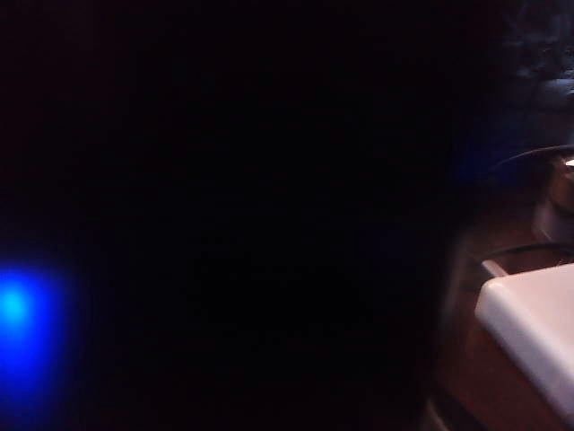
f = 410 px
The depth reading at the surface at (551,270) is 23 centimetres.
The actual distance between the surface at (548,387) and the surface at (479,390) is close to 3 centimetres.
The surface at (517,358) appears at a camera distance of 21 centimetres.
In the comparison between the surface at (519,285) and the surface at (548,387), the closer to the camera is the surface at (548,387).
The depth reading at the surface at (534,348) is 20 centimetres.
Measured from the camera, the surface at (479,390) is 20 centimetres away.
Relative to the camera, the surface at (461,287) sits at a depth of 26 centimetres.
